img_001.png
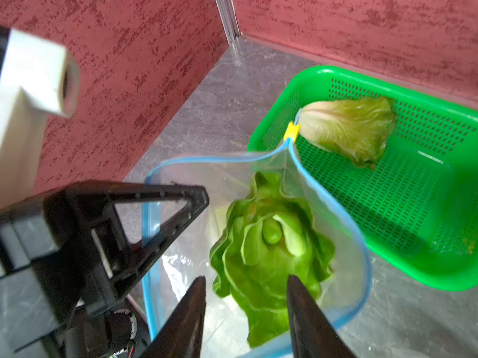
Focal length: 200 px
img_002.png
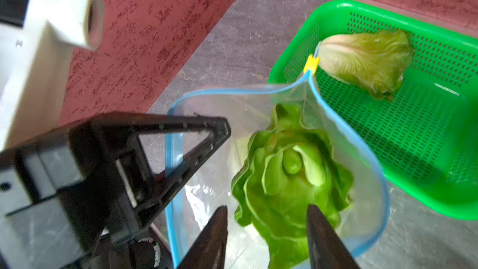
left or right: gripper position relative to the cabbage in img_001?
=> left
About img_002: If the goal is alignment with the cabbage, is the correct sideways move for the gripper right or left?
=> right
